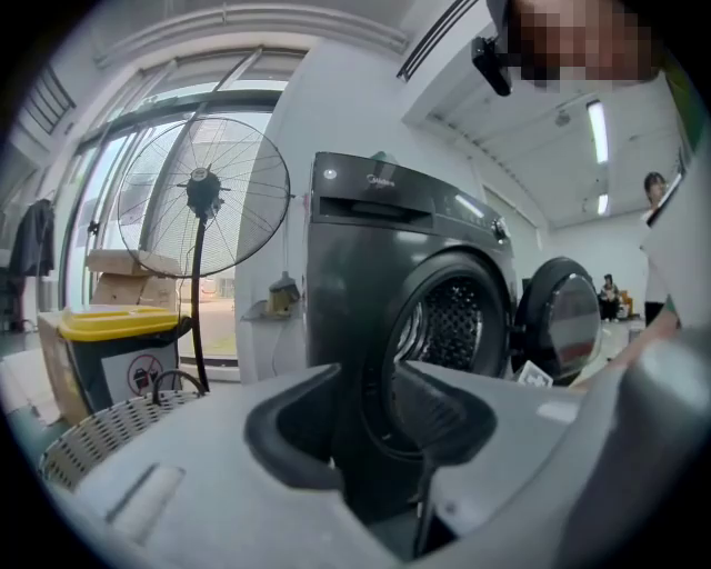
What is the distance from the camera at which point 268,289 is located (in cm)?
82.9

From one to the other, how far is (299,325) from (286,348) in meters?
0.119

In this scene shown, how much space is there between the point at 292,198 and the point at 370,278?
94.4 cm

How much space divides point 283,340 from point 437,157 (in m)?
2.081

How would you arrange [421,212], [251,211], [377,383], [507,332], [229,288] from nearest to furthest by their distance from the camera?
[377,383] → [421,212] → [507,332] → [251,211] → [229,288]

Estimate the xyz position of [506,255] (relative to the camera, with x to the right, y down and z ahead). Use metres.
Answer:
(0.393, -0.075, 0.377)

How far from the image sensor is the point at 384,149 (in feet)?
3.875

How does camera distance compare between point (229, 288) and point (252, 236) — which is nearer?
point (252, 236)

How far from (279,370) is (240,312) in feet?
1.246

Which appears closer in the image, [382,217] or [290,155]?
[382,217]

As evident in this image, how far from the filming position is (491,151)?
1724mm

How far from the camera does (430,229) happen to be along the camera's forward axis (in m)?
0.267

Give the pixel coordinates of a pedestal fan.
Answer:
(200, 185)

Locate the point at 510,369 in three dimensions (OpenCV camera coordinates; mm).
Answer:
(443, 263, 372)

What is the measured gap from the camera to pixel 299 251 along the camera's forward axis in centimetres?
90.3

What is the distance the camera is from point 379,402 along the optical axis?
0.722ft

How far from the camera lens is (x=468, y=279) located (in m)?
0.340

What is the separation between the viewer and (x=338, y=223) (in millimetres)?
217
